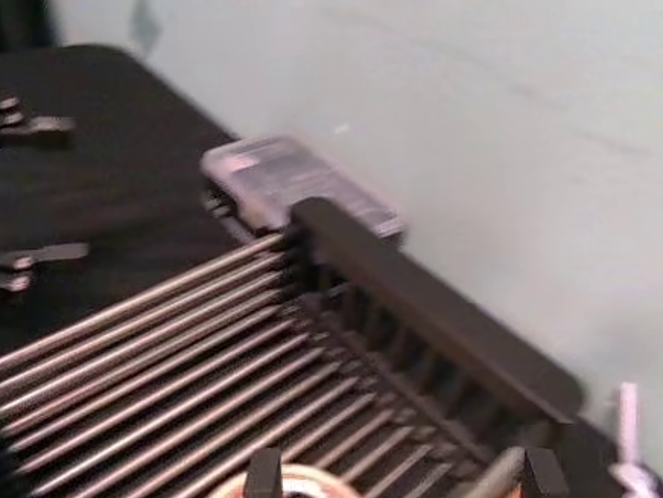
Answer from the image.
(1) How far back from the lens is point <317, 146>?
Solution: It's roughly 53.6cm from the lens.
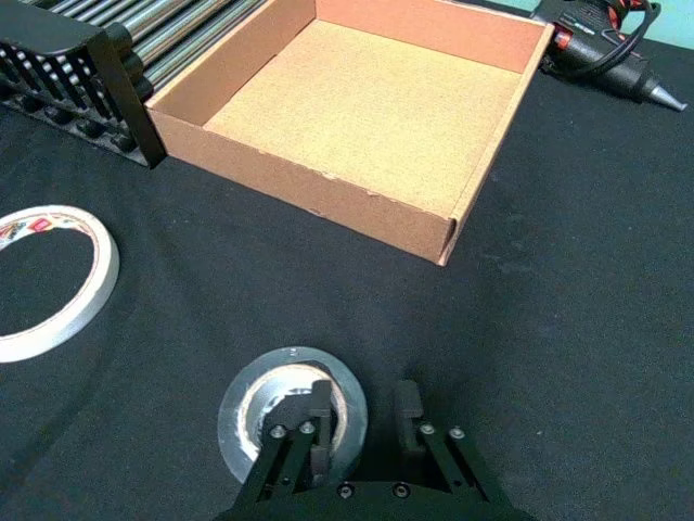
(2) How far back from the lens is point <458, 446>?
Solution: It's roughly 15.0cm from the lens.
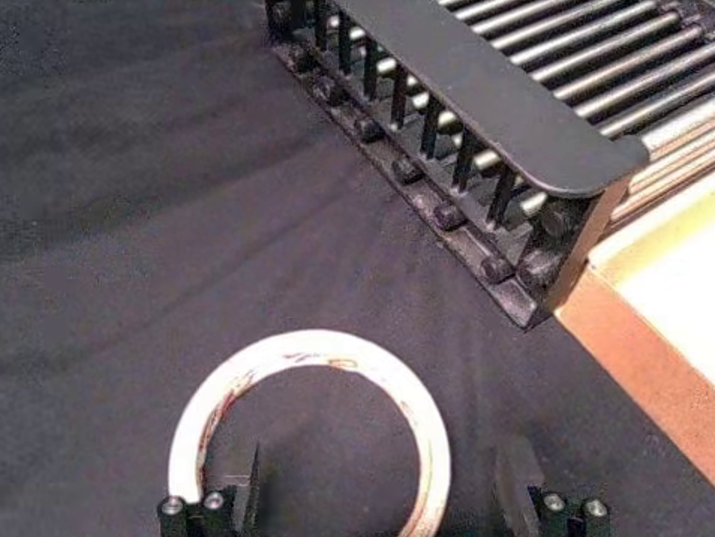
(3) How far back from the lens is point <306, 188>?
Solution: It's roughly 27.7cm from the lens.
